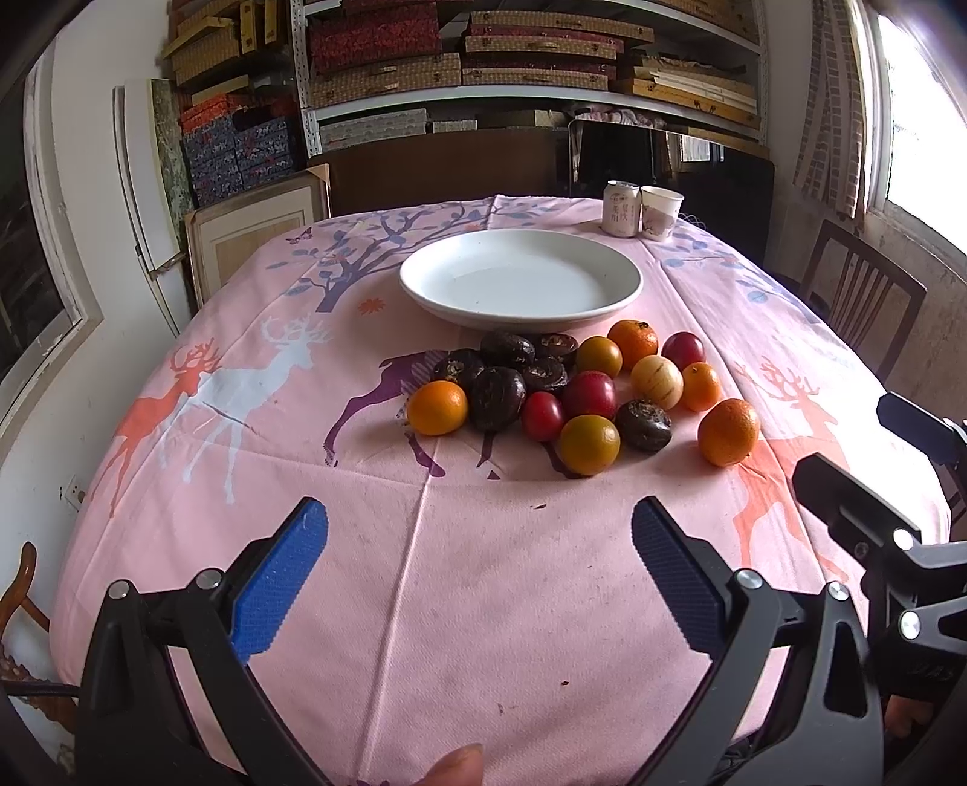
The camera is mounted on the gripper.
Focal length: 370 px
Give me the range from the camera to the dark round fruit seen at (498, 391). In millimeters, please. It's 240 mm away.
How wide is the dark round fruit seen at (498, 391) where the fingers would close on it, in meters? 0.04 m wide.
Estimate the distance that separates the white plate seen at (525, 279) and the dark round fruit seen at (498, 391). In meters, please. About 0.21 m apart.
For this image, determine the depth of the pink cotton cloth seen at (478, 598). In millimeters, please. Its depth is about 164 mm.
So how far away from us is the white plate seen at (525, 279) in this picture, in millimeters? Roughly 405 mm from the viewpoint.
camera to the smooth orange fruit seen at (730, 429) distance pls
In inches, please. I'd say 8 in.
